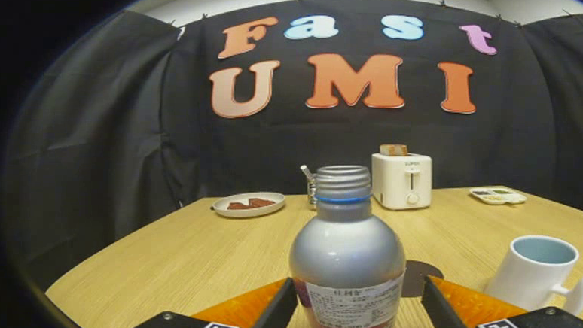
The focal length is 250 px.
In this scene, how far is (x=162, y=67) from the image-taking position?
882 millimetres

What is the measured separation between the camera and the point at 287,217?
1.673ft

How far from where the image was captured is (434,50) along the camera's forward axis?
62.9 centimetres

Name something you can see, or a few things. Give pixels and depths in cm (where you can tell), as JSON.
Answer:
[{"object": "white cup", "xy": [537, 273], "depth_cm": 8.5}, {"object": "dark round coaster", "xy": [423, 273]}, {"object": "wooden table", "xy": [178, 262], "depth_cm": 31.1}, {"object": "small tray", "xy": [499, 195]}, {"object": "plate", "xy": [248, 205]}, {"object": "bottle", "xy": [348, 262], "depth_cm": 10.2}]

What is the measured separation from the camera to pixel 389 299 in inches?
4.08

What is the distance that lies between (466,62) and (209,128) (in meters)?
0.921

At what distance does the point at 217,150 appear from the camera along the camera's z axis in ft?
2.839

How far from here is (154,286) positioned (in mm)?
239

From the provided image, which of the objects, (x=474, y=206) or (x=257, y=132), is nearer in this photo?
(x=474, y=206)

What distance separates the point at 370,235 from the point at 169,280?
277mm

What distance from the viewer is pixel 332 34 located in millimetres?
723

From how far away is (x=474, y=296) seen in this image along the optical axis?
0.256ft

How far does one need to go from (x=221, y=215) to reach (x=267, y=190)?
0.896 ft

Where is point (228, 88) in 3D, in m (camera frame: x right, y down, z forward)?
(-0.236, -0.313, 0.836)

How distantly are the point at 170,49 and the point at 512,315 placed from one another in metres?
1.266

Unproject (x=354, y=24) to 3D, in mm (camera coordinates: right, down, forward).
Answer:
(173, -558, 699)

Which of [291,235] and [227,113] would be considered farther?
[227,113]
